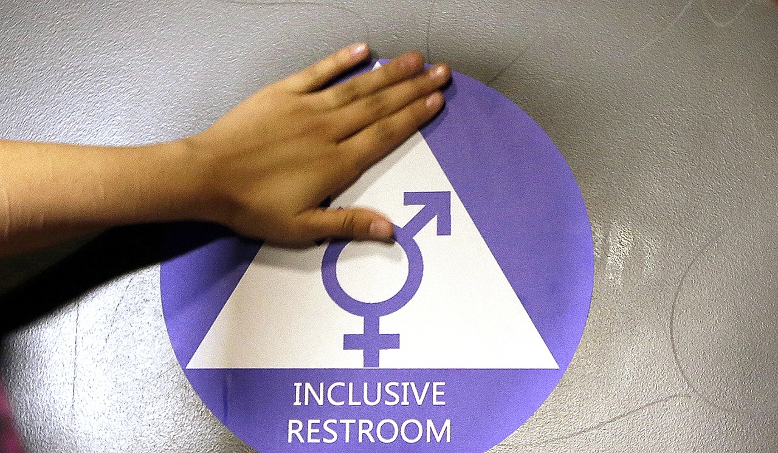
Q: What is the distance between the camera and the gender neutral symbol at (x=407, y=289)? Report lengths in centimetres. Just the number.
A: 79.6
Q: Tell me the distance from the camera to the white triangle. Report lengths in centimetres. Just the number.
A: 80.2
Q: How far off is pixel (x=599, y=129) from whoever took this picture? Report lengths in centimetres. Just the number.
A: 80.7
Q: distance from camera to pixel (x=257, y=361)? Report lengths in centimetres. Just the number.
A: 79.6
Q: how far away is pixel (x=466, y=67) from the camera in this shot
Report lengths in centimetres. Just the number.
A: 82.9
